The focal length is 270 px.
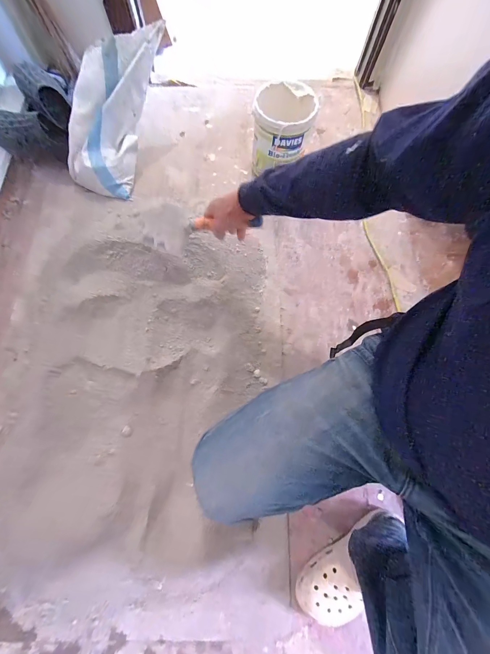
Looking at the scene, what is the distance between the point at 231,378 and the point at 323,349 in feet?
0.89

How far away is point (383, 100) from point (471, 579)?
1410 mm

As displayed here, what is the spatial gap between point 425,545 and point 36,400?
76.9 centimetres

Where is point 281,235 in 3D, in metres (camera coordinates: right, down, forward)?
(0.112, -0.283, 0.839)

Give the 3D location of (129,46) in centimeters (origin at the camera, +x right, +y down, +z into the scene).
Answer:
(-31.3, -76.2, 73.4)

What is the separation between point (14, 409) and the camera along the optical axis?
0.65m

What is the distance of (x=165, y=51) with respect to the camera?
3.644ft

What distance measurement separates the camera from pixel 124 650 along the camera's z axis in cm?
54.6

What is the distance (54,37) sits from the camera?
2.865 ft

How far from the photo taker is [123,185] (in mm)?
833

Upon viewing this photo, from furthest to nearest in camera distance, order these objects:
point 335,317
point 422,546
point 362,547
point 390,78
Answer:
point 390,78, point 335,317, point 362,547, point 422,546

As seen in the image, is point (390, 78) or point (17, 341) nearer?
point (17, 341)

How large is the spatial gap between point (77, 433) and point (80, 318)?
277 millimetres

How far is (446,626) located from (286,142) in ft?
3.10

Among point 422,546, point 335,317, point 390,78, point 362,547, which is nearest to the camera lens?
point 422,546

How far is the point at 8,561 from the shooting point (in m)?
0.52

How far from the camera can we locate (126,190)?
2.772 ft

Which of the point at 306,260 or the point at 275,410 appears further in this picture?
the point at 306,260

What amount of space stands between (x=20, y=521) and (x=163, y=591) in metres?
0.32

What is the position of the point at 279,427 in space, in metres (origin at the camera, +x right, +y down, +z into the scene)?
(0.047, 0.138, 0.371)

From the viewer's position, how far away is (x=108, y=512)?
1.783ft

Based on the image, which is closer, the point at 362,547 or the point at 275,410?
the point at 275,410

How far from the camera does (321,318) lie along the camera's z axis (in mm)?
774
